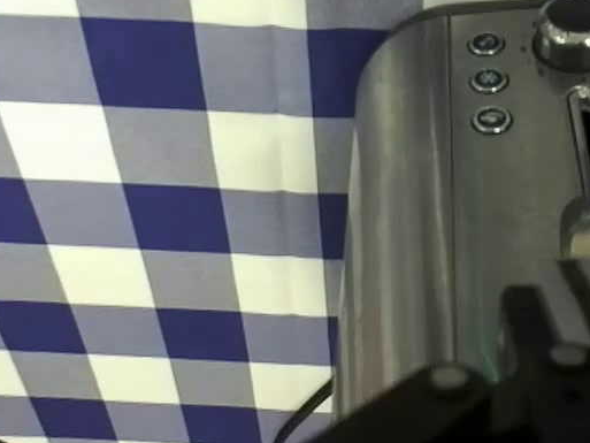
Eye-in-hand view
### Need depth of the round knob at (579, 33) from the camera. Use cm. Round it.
I'd estimate 25 cm.

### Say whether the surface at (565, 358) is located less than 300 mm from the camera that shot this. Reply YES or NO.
YES

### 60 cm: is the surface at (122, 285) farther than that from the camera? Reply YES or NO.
NO

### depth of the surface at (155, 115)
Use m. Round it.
About 0.37 m from the camera.

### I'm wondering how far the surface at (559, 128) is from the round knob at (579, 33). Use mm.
Around 33 mm.

